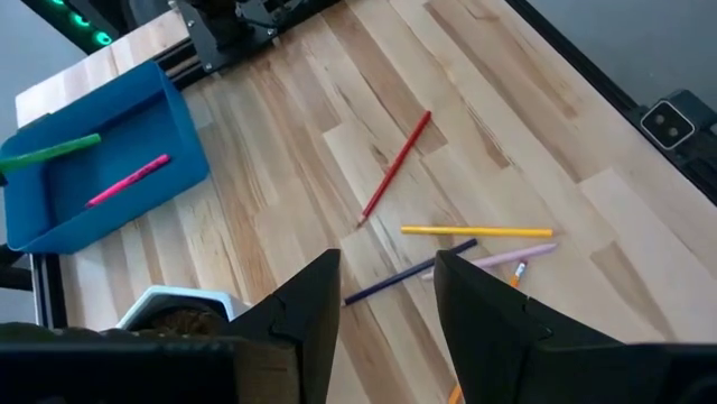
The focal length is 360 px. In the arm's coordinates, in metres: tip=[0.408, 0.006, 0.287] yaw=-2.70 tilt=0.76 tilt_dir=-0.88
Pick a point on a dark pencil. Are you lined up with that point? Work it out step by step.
Dark pencil: pixel (472, 242)
Spot straight below the gripper: (437, 328)
Gap right in the image ~ 0.045 m
Gap up in the image ~ 0.090 m
Image right, in the arm's axes = (cos(yaw), sin(yaw)) = (cos(-2.70), sin(-2.70)) = (-0.904, -0.427)
Image up, in the arm's axes = (-sin(yaw), cos(yaw)) = (0.427, -0.904)
Move = gap right * image right + gap up * image up = 0.045 * (-0.904, -0.427) + 0.090 * (0.427, -0.904) = (-0.002, -0.101) m
New position = tip + move = (0.408, 0.006) + (-0.002, -0.101) = (0.406, -0.095) m
Length of the move = sqrt((-0.002)**2 + (-0.101)**2) = 0.101 m
Lined up (within 0.02 m)? 0.101 >= 0.02, so no
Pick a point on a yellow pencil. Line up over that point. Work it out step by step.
Yellow pencil: pixel (506, 231)
Spot straight below the gripper: (437, 328)
Gap right in the image ~ 0.083 m
Gap up in the image ~ 0.100 m
Image right, in the arm's axes = (cos(yaw), sin(yaw)) = (cos(-2.70), sin(-2.70)) = (-0.904, -0.427)
Image up, in the arm's axes = (-sin(yaw), cos(yaw)) = (0.427, -0.904)
Move = gap right * image right + gap up * image up = 0.083 * (-0.904, -0.427) + 0.100 * (0.427, -0.904) = (-0.032, -0.126) m
New position = tip + move = (0.408, 0.006) + (-0.032, -0.126) = (0.376, -0.120) m
Length of the move = sqrt((-0.032)**2 + (-0.126)**2) = 0.130 m
Lined up to begin with (within 0.02 m)? 0.130 >= 0.02, so no
